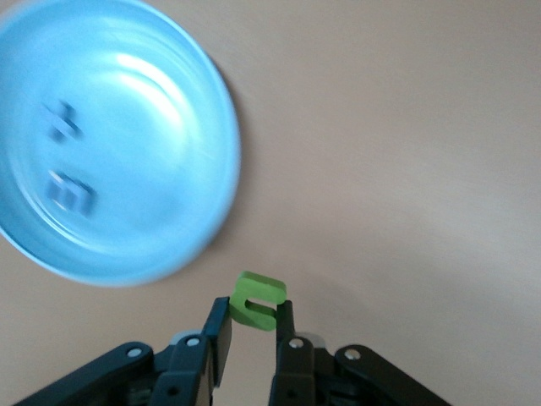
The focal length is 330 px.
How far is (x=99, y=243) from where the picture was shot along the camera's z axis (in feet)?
0.837

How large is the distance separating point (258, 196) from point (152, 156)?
0.084 meters

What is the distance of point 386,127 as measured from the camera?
0.235 metres

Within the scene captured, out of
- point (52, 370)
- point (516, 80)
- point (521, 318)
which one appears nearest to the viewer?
point (516, 80)

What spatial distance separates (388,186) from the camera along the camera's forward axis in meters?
0.242

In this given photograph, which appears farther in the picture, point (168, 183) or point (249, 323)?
point (168, 183)

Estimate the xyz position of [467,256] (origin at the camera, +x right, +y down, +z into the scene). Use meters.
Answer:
(0.147, 0.038, 0.247)

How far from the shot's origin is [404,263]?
0.823 feet

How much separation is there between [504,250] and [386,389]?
0.208 metres

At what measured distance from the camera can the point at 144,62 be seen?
0.233 meters

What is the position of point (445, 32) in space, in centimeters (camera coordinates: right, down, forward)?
(11.8, -11.9, 22.3)

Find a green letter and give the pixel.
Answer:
(256, 299)

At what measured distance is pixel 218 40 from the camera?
23.3cm

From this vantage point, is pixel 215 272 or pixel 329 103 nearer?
pixel 329 103

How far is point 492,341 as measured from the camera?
25.7 centimetres

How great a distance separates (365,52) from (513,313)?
0.227m

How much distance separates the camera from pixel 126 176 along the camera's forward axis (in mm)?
248

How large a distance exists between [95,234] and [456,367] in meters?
0.307
